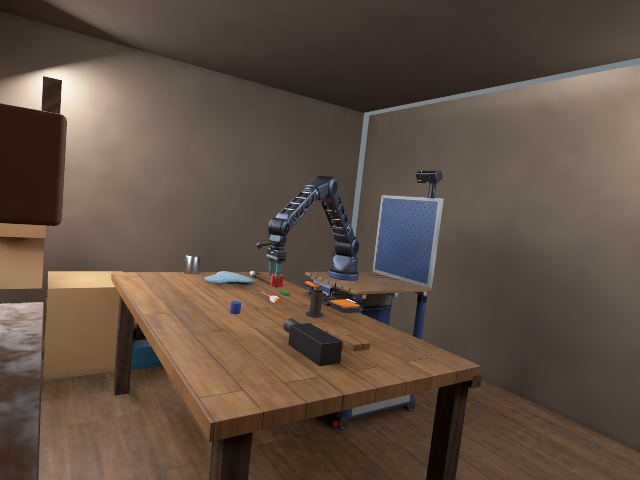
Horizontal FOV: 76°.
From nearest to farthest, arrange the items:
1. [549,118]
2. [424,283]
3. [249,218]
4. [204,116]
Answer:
[424,283] → [549,118] → [204,116] → [249,218]

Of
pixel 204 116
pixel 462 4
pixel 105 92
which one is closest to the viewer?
pixel 462 4

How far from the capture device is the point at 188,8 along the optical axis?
8.195ft

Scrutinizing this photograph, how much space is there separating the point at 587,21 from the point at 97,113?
3362 mm

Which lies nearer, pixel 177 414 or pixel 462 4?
pixel 462 4

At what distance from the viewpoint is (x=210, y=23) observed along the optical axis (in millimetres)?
2684

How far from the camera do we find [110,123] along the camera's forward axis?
3.311 metres

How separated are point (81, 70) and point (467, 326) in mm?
3769

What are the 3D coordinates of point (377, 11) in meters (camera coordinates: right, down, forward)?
(0.321, -1.274, 2.281)

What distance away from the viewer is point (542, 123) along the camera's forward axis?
3100 mm

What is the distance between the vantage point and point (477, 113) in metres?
3.576

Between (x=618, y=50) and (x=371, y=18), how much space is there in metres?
1.491

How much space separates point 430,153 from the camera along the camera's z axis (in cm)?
399.8

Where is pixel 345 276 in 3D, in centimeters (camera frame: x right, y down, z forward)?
(16.1, 23.1, 259.1)

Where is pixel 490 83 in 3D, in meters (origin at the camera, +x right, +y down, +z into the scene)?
(1.356, -1.245, 3.255)

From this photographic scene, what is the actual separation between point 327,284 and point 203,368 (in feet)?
4.600

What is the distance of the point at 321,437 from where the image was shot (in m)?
2.306

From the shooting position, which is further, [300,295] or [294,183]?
[294,183]

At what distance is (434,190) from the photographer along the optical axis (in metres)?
2.631

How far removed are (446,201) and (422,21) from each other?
71.66 inches

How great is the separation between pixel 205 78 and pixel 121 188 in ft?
4.024

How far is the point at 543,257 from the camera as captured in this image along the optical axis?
10.012 ft

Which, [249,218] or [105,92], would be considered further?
[249,218]
